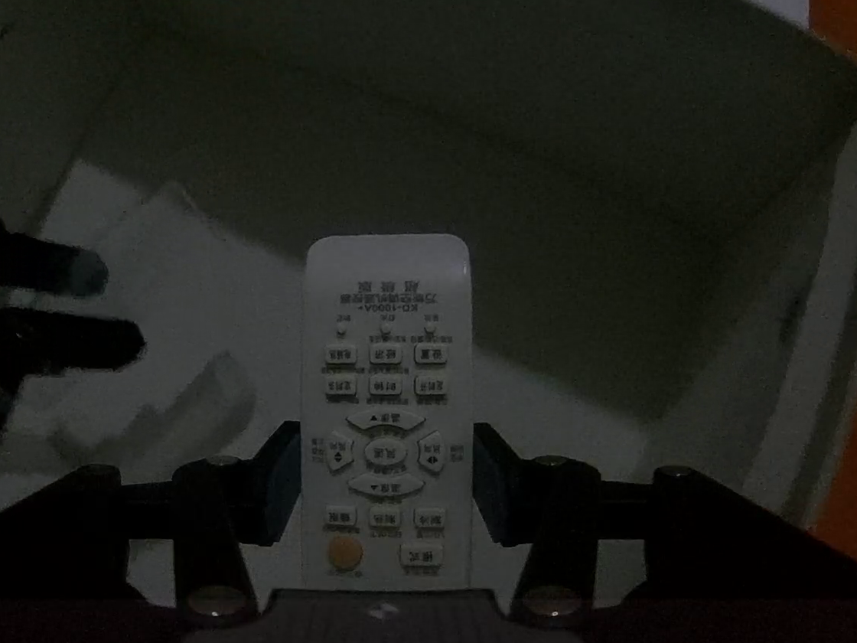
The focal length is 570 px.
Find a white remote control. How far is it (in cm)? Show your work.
Position in the image: (387, 425)
Edges: (301, 412), (471, 412)
Span in pixels = 471 - 301 = 170 px
Physical span ≈ 3.9 cm
Depth = focal length · physical span / span in pixels = 570 · 3.9 / 170 = 13.1 cm
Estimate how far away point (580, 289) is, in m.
0.241
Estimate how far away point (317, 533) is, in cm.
12.3
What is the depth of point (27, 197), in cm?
26.7
